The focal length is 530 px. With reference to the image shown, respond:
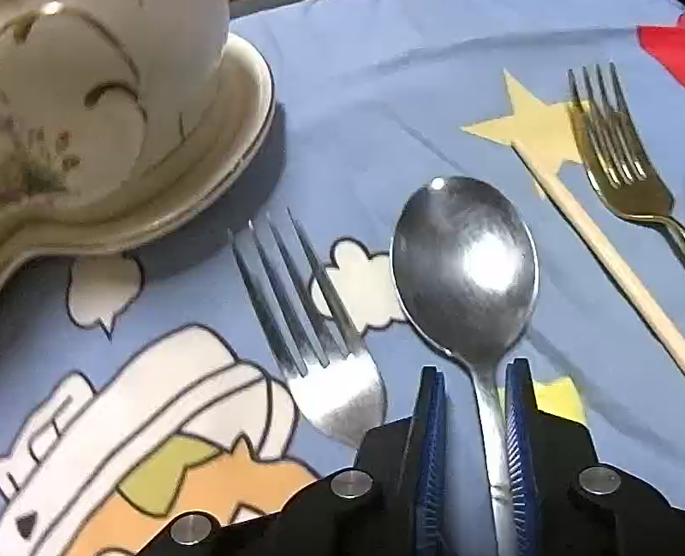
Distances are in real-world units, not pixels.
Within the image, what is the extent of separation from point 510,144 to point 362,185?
52 mm

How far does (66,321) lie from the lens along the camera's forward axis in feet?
0.500

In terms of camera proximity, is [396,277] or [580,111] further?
[580,111]

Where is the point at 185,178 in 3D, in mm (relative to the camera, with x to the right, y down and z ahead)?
(-46, -27, 145)

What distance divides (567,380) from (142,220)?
0.122 metres

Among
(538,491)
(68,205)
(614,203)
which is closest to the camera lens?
(538,491)

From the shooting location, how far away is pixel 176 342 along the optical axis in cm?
14.7

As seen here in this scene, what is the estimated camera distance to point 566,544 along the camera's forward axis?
65mm

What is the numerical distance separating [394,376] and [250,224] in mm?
65

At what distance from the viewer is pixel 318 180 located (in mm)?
167

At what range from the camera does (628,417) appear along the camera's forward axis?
0.121m

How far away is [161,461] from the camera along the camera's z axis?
0.431 ft

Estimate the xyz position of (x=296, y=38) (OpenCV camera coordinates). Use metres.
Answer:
(-0.023, -0.097, 0.202)

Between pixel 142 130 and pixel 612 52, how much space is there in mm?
183

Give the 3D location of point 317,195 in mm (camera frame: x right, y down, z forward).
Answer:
(-8, -26, 165)

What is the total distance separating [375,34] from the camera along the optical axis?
19.7cm

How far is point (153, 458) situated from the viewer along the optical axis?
132mm

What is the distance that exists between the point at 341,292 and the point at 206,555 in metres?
0.090

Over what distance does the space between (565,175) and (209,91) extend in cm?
11.5

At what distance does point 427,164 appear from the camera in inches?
6.55

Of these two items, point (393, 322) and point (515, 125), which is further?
point (515, 125)

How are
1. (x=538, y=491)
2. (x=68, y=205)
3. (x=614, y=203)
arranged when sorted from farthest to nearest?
(x=614, y=203)
(x=68, y=205)
(x=538, y=491)

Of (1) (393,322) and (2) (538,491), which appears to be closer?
(2) (538,491)
